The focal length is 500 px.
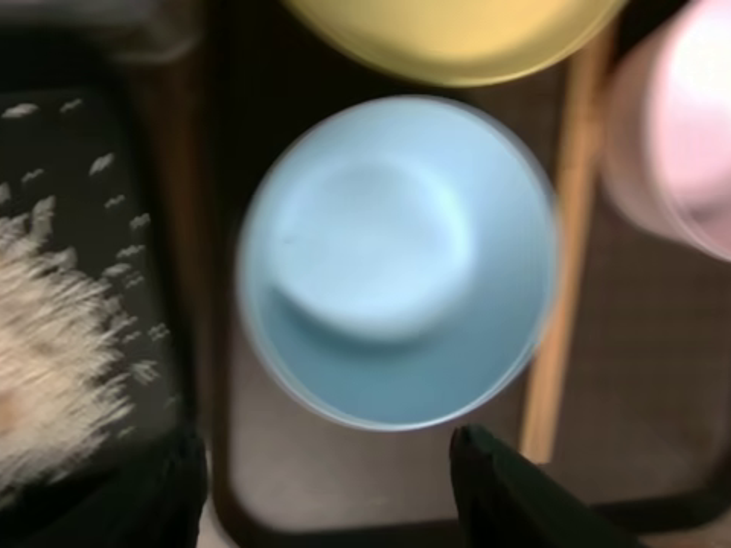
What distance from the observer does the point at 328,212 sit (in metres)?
0.217

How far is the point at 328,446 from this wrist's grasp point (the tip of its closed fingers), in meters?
0.142

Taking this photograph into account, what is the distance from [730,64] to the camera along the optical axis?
247mm

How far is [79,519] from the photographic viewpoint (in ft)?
0.192

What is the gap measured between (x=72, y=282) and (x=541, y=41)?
22.4 cm

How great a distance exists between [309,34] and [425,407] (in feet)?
0.533

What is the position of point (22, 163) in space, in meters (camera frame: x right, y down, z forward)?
(-0.135, -0.043, 0.182)

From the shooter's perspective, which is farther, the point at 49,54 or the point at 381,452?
the point at 381,452

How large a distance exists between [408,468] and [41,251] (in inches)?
7.46

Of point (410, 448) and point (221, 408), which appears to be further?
point (410, 448)

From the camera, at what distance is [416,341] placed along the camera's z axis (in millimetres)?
231

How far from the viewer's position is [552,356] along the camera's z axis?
10.03 inches

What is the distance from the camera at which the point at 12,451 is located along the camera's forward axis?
0.190m

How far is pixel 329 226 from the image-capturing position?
218mm

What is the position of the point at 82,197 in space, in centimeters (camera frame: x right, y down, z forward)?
(-11.4, -3.1, 19.0)

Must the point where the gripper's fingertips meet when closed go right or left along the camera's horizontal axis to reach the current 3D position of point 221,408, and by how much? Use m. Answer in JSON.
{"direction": "left", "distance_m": 0.055}

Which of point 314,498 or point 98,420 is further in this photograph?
point 314,498

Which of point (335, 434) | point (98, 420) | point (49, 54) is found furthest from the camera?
point (335, 434)

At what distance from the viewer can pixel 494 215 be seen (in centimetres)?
21.9

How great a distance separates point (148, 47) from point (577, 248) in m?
0.215

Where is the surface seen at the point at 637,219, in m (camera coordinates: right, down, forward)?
(0.132, -0.026, 0.251)

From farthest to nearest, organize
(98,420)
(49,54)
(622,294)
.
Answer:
(622,294)
(98,420)
(49,54)

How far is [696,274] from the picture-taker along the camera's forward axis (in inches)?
10.77

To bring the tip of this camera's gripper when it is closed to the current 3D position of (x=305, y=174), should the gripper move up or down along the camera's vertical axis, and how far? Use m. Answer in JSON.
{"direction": "up", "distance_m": 0.075}

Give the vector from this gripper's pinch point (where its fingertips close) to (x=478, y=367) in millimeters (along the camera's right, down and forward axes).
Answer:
(56, 5, 118)

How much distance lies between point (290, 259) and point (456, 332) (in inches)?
3.24

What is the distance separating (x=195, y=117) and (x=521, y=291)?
6.05 inches
